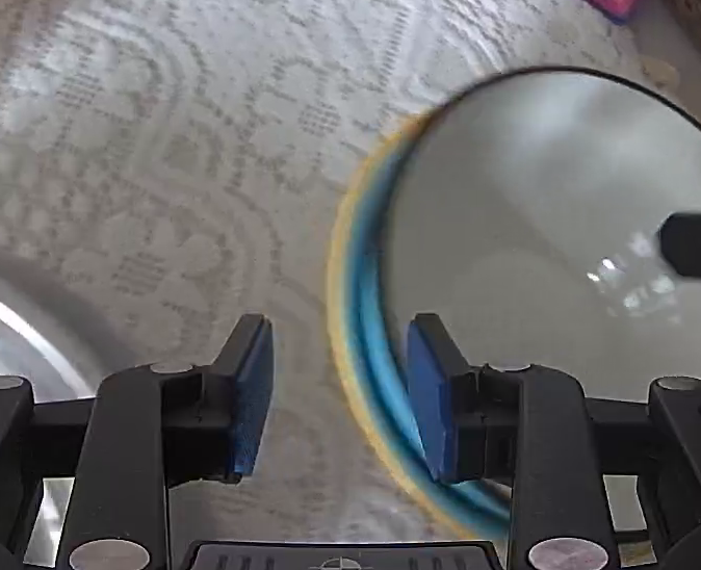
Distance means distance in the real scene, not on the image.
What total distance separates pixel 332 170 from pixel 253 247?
46 mm

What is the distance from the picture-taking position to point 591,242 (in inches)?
7.36

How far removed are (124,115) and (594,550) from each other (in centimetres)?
25.4

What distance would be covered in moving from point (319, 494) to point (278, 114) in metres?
0.145

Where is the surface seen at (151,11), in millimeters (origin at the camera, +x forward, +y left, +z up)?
(298, 82, 110)

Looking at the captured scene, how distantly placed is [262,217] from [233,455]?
0.185m

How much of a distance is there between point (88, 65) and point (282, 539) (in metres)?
0.189

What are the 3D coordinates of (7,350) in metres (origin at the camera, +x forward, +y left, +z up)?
(0.191, 0.089, -0.020)

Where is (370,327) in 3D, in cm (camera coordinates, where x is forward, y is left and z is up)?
(19.4, -0.5, -1.1)

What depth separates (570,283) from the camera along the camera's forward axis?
0.187 metres

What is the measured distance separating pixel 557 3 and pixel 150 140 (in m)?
0.214

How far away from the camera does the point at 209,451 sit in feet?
0.338

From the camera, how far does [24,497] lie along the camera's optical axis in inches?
3.33

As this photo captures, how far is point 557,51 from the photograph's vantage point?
35.1 centimetres

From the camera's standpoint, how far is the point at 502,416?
103 millimetres

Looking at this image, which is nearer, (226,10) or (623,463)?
(623,463)

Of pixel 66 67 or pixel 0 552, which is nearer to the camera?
pixel 0 552

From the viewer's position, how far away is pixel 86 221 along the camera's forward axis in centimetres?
26.2

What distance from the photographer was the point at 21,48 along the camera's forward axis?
10.83 inches

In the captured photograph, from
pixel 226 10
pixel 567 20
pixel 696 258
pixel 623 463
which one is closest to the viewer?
pixel 623 463

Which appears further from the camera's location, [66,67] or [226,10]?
[226,10]

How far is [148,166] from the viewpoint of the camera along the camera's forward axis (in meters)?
0.276

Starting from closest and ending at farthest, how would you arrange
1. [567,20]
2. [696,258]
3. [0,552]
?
1. [0,552]
2. [696,258]
3. [567,20]
